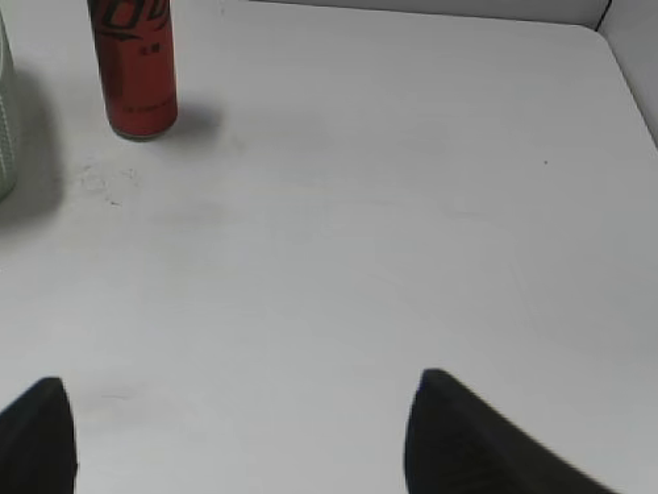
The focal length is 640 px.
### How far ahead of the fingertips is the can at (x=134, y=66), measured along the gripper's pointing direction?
41.5 centimeters more.

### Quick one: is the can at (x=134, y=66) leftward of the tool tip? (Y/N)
Y

